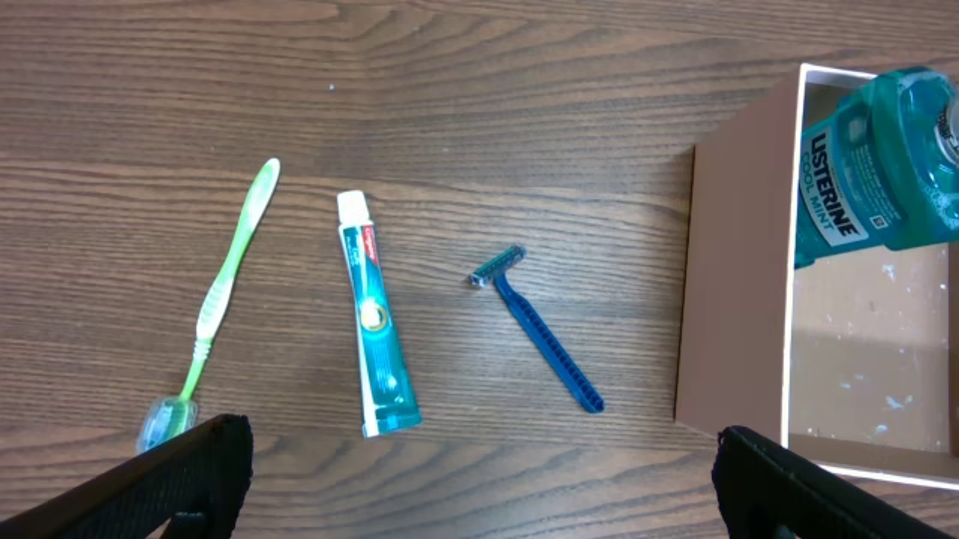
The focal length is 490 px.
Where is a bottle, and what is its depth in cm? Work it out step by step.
Location: (880, 150)
Edge pixels: (876, 78), (876, 244)
Size in pixels = 244 - 78 = 166 px
Actual size ≈ 7.4 cm
Depth = focal length × actual size / size in pixels = 490 × 7.4 / 166 = 21.8 cm
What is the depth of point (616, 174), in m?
0.323
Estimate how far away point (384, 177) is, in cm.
31.3
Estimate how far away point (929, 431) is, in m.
0.311
